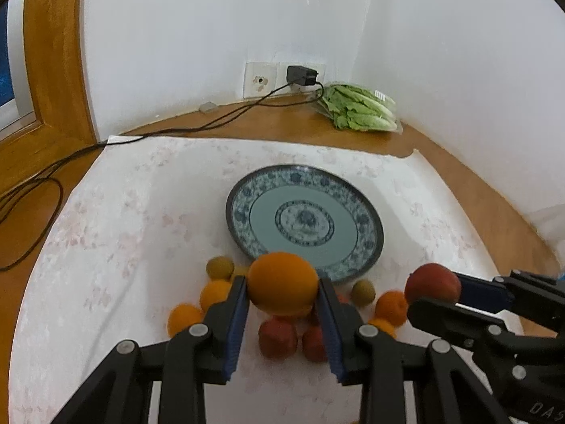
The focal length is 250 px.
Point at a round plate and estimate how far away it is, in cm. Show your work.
Position in the image: (302, 211)
Edges: (228, 197), (383, 241)
Apparent span = √((383 − 228)² + (241 − 197)²) = 161 px
True span ≈ 17.7 cm
Depth = focal length × true span / apparent span = 250 × 17.7 / 161 = 27.5 cm
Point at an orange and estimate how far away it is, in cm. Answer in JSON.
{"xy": [184, 314], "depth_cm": 15.9}
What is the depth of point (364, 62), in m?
0.65
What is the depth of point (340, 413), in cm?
14.6
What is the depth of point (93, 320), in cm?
15.7
